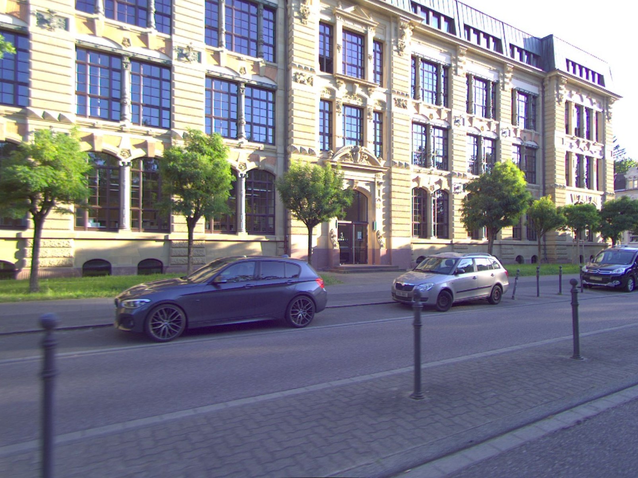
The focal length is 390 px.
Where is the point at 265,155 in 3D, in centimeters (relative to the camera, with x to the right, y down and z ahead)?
(-298, -448, 2207)

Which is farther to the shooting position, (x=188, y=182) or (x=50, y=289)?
(x=188, y=182)

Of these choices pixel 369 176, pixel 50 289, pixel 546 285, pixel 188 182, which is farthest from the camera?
pixel 369 176

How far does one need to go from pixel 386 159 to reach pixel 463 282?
1586 centimetres

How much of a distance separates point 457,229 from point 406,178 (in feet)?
21.2

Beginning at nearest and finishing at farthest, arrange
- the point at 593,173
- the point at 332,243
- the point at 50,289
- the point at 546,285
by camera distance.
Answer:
1. the point at 50,289
2. the point at 546,285
3. the point at 332,243
4. the point at 593,173

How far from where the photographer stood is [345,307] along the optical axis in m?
10.3

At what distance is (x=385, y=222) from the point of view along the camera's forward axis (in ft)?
84.1

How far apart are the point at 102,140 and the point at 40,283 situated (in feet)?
25.2

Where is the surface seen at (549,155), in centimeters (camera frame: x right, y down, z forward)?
(2054, -712, 3454)

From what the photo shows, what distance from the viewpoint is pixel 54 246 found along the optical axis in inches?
667

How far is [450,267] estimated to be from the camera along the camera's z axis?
10.9 metres

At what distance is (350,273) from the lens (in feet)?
63.7

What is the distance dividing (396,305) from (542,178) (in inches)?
1223

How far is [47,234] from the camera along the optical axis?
1690 cm

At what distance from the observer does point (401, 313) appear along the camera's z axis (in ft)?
31.6

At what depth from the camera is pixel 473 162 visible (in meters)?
35.7

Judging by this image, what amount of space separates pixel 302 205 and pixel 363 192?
9872 mm

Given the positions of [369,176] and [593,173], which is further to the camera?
[593,173]

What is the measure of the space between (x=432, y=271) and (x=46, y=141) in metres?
11.7

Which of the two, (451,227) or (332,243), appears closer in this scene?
(332,243)

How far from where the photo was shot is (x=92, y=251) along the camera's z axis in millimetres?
17735

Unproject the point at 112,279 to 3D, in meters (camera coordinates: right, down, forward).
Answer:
(-7.11, 1.36, 13.67)
